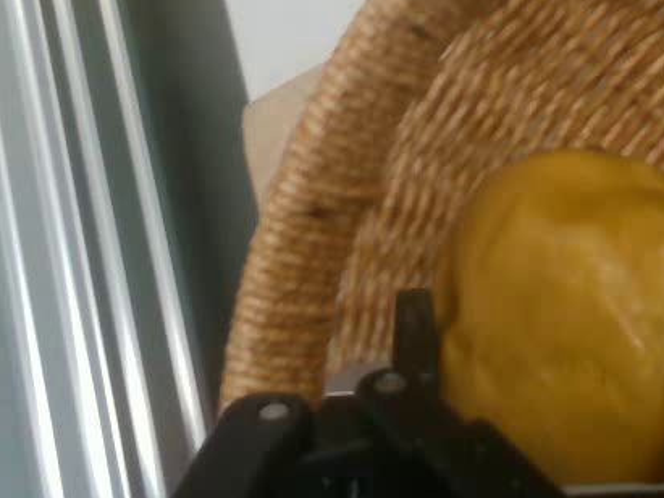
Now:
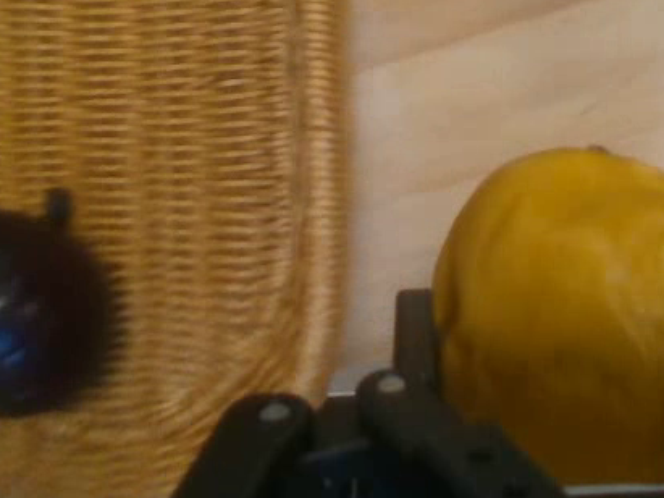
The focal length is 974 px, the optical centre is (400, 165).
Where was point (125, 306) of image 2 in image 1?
out of view
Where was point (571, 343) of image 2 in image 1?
moved
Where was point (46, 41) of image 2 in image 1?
out of view
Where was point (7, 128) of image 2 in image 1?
out of view
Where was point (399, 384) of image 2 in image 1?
on the gripper
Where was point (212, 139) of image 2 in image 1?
out of view
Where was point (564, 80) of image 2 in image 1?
out of view
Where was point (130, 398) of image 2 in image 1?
out of view
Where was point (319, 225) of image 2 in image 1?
out of view
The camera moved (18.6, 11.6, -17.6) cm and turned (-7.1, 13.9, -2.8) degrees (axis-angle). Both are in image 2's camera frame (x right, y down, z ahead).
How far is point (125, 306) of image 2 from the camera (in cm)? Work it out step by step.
In image 1: out of view, so can't triangulate
Depth ≈ 37.9 cm
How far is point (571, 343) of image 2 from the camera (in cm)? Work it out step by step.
In image 1: it moved, so can't triangulate
Depth ≈ 15.3 cm
